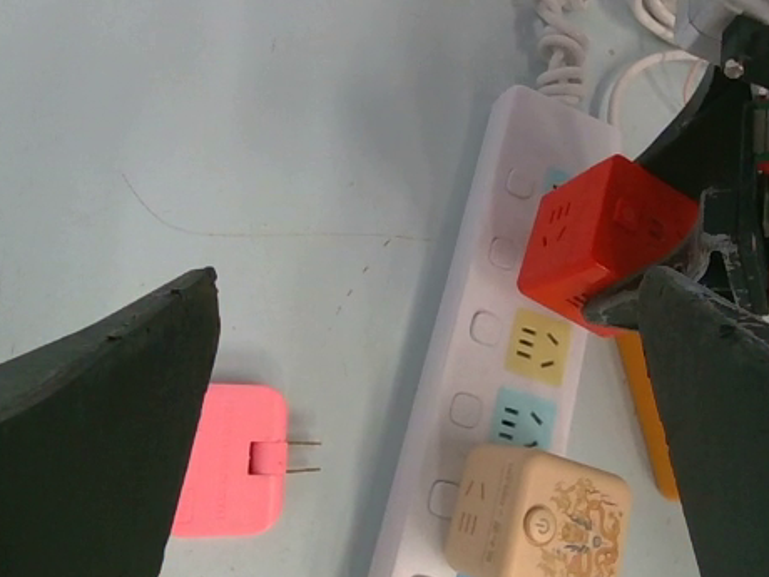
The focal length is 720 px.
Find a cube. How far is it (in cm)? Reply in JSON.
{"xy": [602, 231], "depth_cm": 31.4}
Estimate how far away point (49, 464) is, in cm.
8.5
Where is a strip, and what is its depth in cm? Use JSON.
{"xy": [509, 194], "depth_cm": 39.5}
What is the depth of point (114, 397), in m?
0.101
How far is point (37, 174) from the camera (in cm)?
34.1
